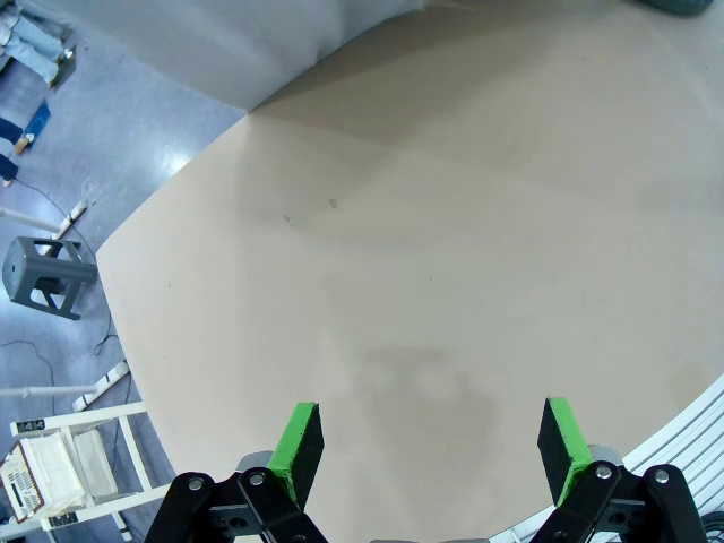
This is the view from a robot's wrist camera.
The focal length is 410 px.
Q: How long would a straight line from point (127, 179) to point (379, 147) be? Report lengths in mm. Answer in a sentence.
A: In the real scene, point (127, 179) and point (379, 147) are separated by 1778 millimeters, point to point.
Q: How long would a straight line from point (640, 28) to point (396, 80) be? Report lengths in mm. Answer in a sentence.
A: In the real scene, point (640, 28) and point (396, 80) are separated by 342 millimeters, point to point.
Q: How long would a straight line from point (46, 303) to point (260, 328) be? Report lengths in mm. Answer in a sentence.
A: In the real scene, point (46, 303) and point (260, 328) are separated by 1967 millimeters, point to point.
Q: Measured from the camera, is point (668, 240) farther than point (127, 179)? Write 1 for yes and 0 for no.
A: 0
